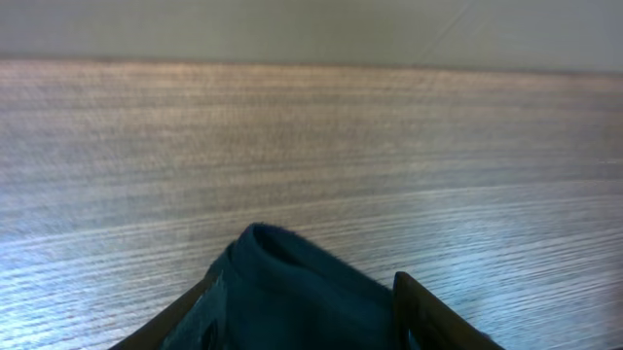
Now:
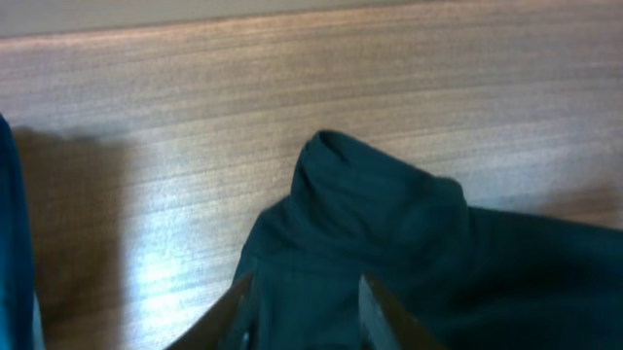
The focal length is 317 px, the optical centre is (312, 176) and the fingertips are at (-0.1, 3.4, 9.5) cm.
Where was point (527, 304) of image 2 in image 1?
out of view
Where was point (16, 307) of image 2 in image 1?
out of view
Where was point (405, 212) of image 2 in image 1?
out of view
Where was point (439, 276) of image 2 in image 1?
out of view
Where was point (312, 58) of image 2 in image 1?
[261, 133]
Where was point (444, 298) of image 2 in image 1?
out of view
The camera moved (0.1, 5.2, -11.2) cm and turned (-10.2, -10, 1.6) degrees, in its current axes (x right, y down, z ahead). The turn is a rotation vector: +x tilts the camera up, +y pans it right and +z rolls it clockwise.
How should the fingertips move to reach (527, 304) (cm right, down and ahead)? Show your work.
In image 1: out of view, so can't triangulate
Depth by eye ≈ 25.4 cm
Right of the camera ≈ 17.5 cm
Down from the camera ≈ 10.5 cm
From the fingertips = (right, down, depth) - fingertips = (17.5, 10.5, 25.4) - (-0.1, 3.4, 9.5) = (17.6, 7.1, 15.9) cm
Between the fingers? no
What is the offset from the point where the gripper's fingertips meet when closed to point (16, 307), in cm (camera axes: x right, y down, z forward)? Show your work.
In image 1: out of view, so can't triangulate
Depth by eye ≈ 18.6 cm
Right of the camera ≈ -17.6 cm
Down from the camera ≈ 7.8 cm
From the fingertips = (right, down, depth) - fingertips = (-17.6, 7.8, 18.6) - (-0.1, 3.4, 9.5) = (-17.5, 4.4, 9.1) cm
Between the fingers? no
